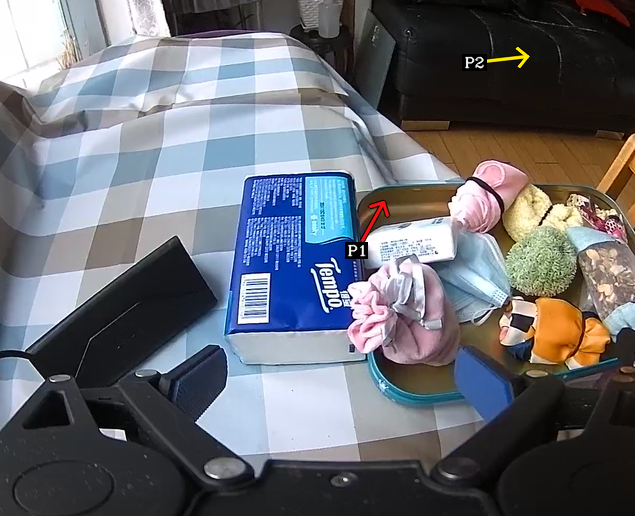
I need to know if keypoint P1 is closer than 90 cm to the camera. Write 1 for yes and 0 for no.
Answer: 1
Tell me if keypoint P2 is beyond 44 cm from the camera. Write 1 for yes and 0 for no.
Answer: 1
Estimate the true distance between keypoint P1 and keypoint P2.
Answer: 87.1 cm
